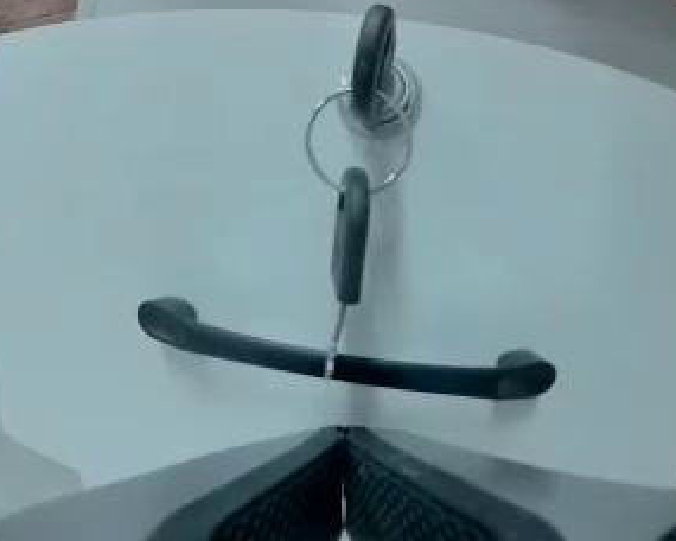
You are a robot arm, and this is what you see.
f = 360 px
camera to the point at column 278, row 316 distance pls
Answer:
4.3 in.
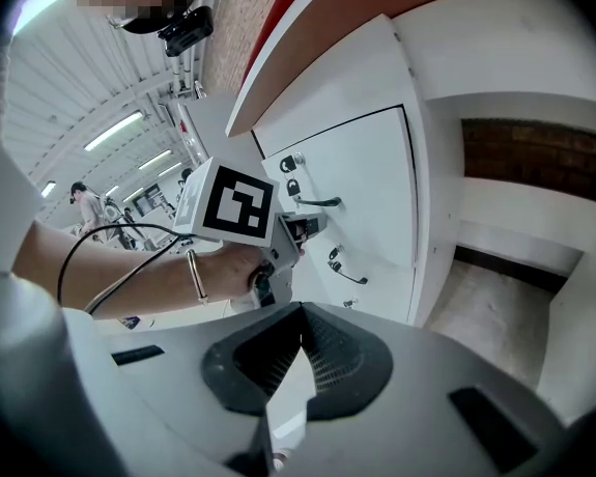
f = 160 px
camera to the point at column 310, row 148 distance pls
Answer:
7.8 in.
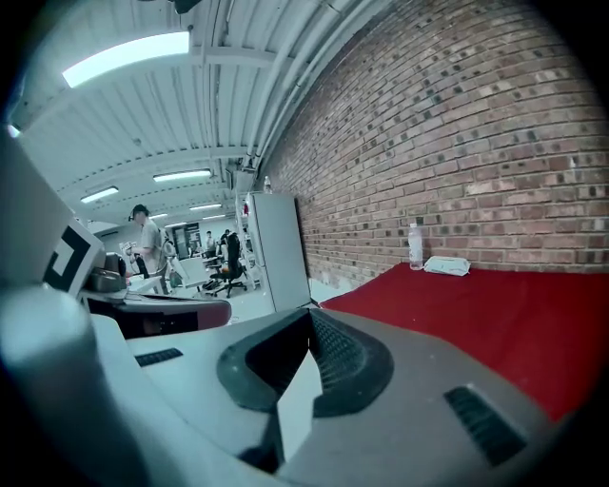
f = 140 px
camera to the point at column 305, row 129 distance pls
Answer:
52.4 in.
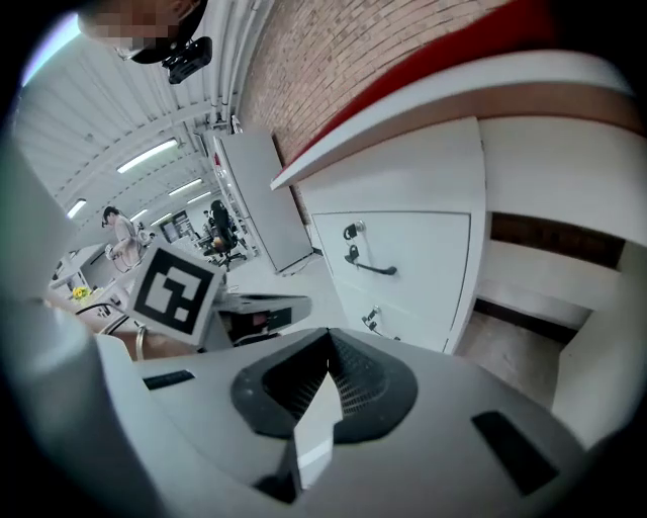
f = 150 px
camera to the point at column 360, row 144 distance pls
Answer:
5.4 in.
